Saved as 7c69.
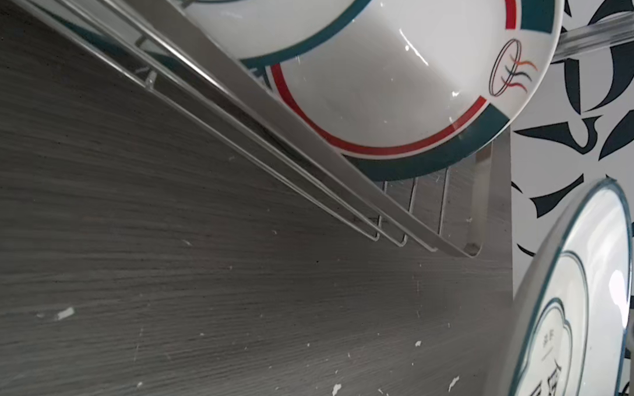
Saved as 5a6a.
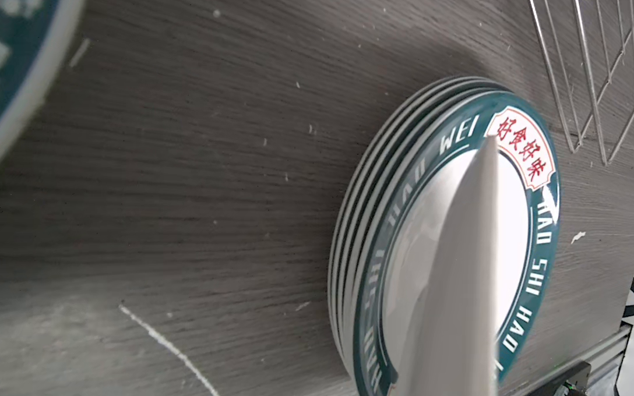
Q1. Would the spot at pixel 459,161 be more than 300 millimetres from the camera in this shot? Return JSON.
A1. {"value": false}

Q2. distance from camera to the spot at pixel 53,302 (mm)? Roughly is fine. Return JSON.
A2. {"value_mm": 141}

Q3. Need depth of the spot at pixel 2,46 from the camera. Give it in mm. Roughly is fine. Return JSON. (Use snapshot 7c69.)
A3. {"value_mm": 194}

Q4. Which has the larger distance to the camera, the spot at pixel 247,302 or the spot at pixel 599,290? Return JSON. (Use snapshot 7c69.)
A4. {"value": "spot at pixel 247,302"}

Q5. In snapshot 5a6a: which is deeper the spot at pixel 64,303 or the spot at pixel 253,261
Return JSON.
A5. {"value": "spot at pixel 253,261"}

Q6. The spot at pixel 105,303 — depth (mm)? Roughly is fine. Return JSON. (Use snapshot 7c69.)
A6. {"value_mm": 206}

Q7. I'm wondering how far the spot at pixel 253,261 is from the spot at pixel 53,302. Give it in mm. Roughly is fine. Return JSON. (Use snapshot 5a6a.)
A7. {"value_mm": 64}

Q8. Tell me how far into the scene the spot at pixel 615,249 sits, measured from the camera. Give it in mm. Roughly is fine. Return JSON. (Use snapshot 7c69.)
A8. {"value_mm": 179}

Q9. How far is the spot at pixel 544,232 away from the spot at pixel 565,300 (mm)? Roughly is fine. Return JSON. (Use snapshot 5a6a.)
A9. {"value_mm": 203}

